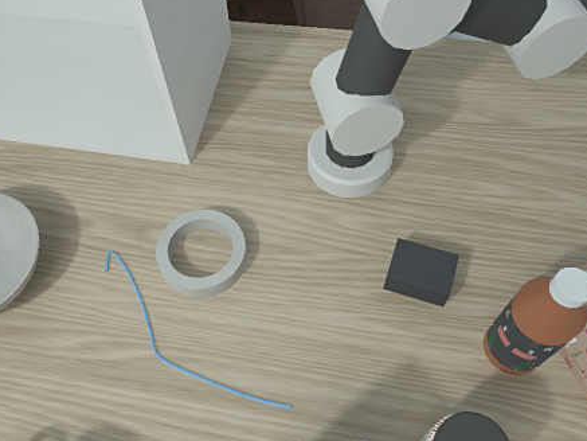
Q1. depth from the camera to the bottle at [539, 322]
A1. 19.2 inches

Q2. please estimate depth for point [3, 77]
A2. 31.7 inches

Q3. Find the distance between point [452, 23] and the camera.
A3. 19.8 inches

